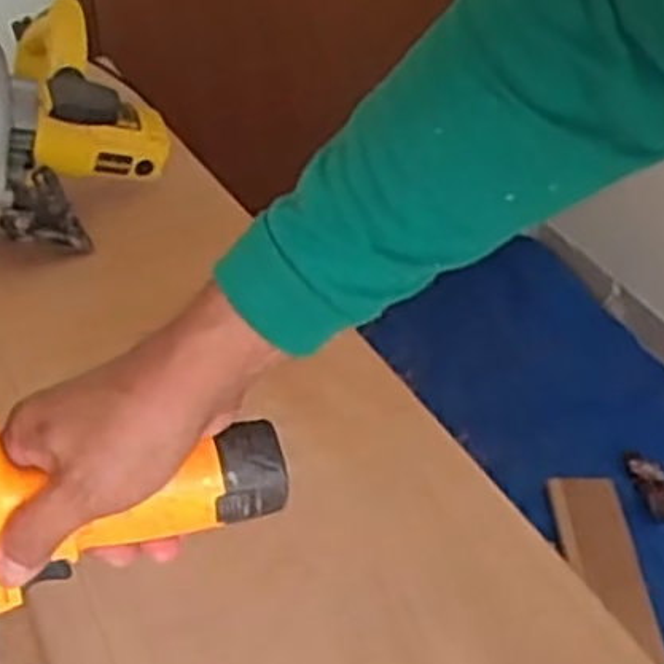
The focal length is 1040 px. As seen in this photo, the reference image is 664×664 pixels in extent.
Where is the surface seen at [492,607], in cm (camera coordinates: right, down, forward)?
(10.2, 17.7, 68.0)

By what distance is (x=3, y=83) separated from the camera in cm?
100.2

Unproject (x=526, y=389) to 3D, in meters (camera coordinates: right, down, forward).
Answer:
(0.341, 0.103, 1.896)

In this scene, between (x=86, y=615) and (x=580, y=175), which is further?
(x=86, y=615)

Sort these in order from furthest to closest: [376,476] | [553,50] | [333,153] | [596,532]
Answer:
1. [596,532]
2. [376,476]
3. [333,153]
4. [553,50]

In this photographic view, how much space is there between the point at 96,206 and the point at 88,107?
0.365 feet

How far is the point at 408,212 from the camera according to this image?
17.19 inches

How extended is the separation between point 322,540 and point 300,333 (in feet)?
0.976

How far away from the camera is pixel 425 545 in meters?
0.730

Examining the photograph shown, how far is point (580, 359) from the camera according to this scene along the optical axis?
1973 mm

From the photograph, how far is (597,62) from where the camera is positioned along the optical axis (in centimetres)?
40.2

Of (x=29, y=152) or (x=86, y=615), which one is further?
(x=29, y=152)

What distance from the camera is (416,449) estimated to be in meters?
0.802

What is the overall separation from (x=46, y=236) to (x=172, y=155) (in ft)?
0.604

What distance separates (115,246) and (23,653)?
1.784ft

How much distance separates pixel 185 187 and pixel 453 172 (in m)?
0.781

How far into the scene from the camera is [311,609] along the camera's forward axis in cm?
68.3

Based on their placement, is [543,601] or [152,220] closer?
[543,601]

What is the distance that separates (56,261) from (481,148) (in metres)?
0.691

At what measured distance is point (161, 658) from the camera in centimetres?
64.2

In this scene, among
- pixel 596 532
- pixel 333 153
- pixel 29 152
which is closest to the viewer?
pixel 333 153

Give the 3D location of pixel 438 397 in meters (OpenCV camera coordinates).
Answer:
(0.182, 0.114, 1.833)

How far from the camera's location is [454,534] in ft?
2.421
